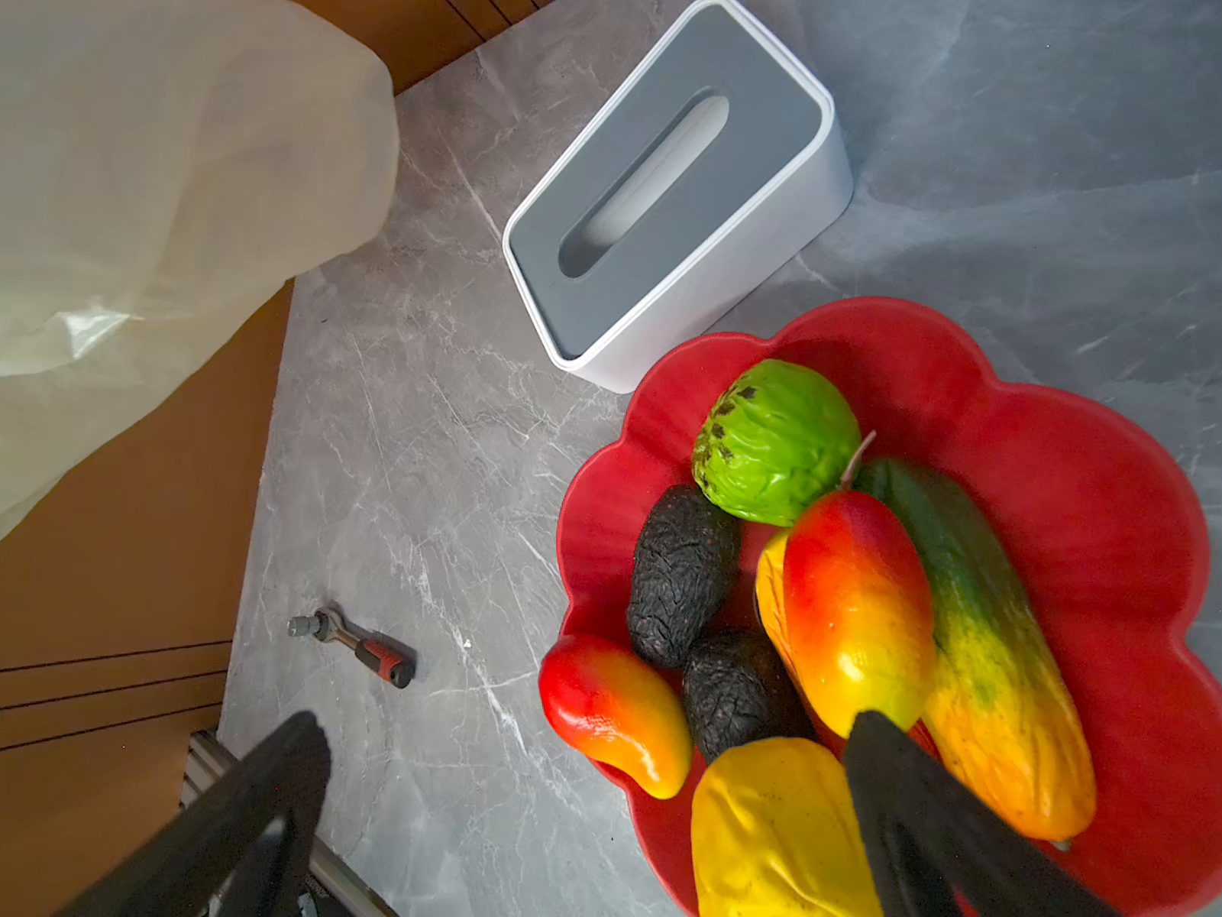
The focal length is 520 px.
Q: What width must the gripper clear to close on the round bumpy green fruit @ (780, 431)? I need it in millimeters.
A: Maybe 56 millimeters.
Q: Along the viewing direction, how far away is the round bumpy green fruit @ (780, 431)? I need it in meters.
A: It's 0.201 meters away.
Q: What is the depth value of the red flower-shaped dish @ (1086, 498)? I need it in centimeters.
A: Roughly 18.1 centimeters.
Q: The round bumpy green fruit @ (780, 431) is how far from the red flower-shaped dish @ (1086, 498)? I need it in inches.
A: About 4.1 inches apart.
